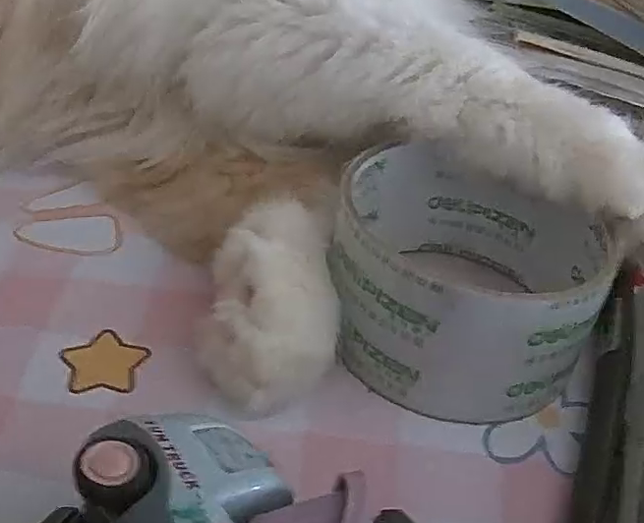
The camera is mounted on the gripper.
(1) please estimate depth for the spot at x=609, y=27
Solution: 239 millimeters.
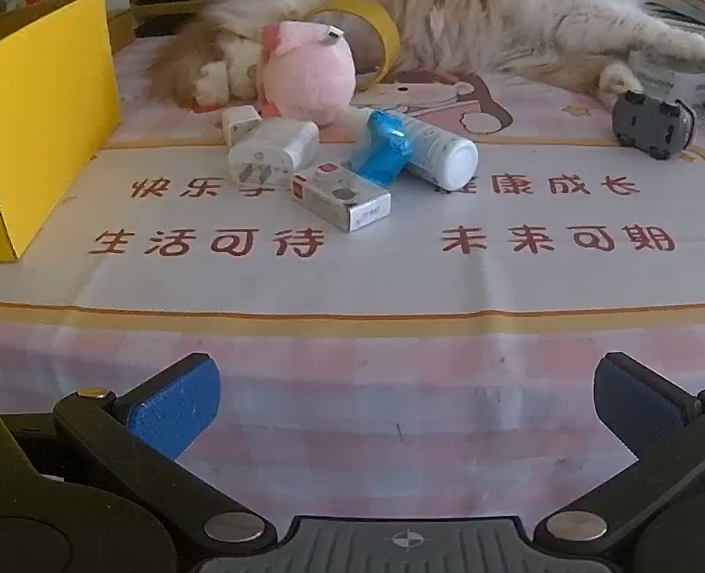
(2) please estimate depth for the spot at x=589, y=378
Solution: 226 millimeters.
